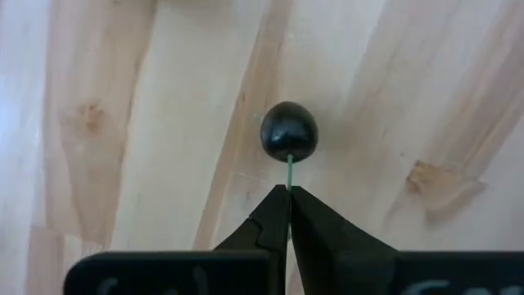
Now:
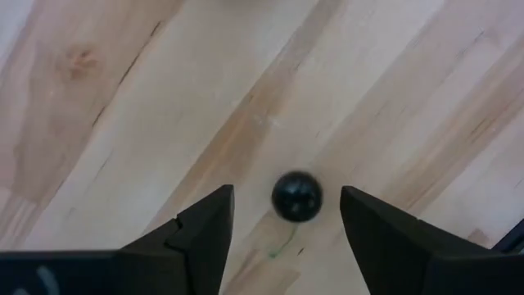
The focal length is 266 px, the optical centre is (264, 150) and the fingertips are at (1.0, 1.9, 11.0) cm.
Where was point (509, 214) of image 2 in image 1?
out of view
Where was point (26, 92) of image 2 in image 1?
[63, 153]
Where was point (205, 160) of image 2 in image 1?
[223, 169]
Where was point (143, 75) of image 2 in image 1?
[143, 110]
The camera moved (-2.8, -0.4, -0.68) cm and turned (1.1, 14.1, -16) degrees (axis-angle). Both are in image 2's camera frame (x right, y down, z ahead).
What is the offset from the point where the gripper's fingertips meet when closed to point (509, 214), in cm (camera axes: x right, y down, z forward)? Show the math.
Match in image 1: out of view, so can't triangulate
Depth by eye: about 18.9 cm
Right of the camera: about 17.7 cm
Down from the camera: about 4.6 cm
Offset = (right, down, depth) - fingertips = (17.7, 4.6, 18.9) - (1.0, 1.9, 11.0) = (16.7, 2.7, 7.9) cm
Would the fingertips close on that exact spot? no
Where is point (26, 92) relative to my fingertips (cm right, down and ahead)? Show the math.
Match in image 1: (63, 153)
Lens distortion: small
With the camera's turn undone = (63, 153) rotated by (-1.1, -14.1, 16) degrees = (-56, 78)
Shift in x = -56 - 26 = -82 px
Pixels from centre = -56 - 264 = -320 px
Depth = (focal length * move right - pixels from centre * move ahead) / shift = (266 * (-2.8) - (-320) * (-0.68)) / (-82) = (-744.8 - 217.6) / (-82) = -962.4 / (-82) = 11.7 cm
Right of the camera = (x - centre x) * depth / focal length = (26 - 264) * 11.7 / 266 = -10.5 cm
Down from the camera = (y - centre y) * depth / focal length = (92 - 150) * 11.7 / 266 = -2.6 cm
Offset = (right, down, depth) - fingertips = (-10.5, -2.6, 11.7) - (1.0, 1.9, 11.0) = (-11.5, -4.5, 0.7) cm
Would the fingertips close on that exact spot? no
